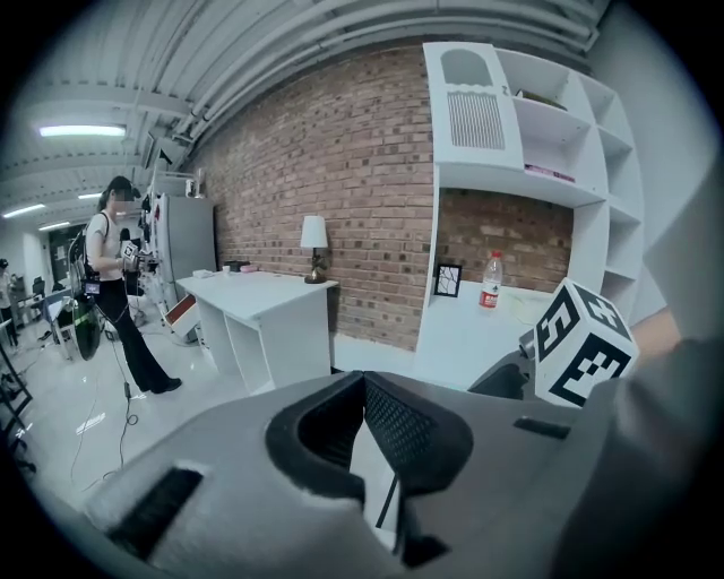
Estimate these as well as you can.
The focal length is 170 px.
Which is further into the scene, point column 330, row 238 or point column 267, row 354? point column 330, row 238
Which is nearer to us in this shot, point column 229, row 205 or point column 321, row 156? point column 321, row 156
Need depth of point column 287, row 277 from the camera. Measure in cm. 113.5
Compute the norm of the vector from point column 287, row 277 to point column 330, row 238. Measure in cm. 41.6
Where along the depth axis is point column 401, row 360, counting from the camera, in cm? 102.0
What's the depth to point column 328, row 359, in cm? 109.7
